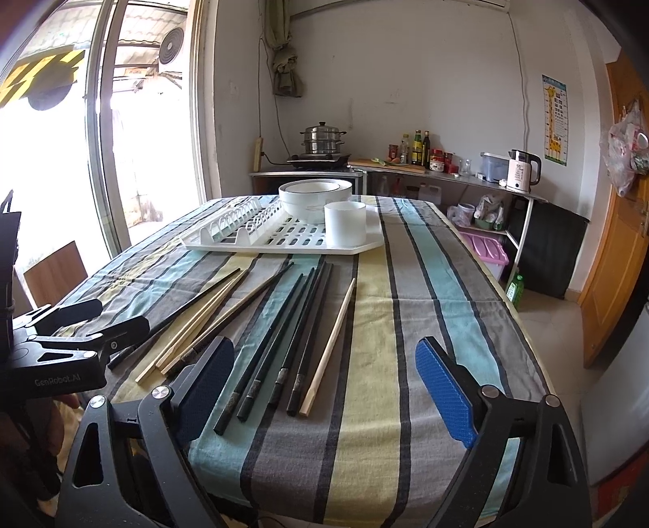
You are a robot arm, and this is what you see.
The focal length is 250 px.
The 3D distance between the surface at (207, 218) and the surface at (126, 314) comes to 40.6 centimetres.
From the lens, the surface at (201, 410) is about 7.3 centimetres away.
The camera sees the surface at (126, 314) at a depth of 25.8 centimetres.
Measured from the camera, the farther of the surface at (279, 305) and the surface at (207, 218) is the surface at (207, 218).
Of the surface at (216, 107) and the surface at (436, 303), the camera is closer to the surface at (436, 303).
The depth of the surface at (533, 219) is 119.0 centimetres.
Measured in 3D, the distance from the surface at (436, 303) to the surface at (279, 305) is 18.7 centimetres.
